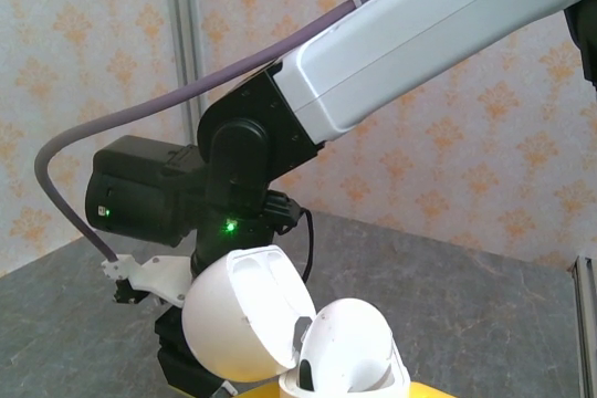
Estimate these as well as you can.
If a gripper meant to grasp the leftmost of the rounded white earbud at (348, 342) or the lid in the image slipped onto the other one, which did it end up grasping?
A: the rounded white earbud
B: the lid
A
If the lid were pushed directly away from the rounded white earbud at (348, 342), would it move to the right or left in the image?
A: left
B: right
A
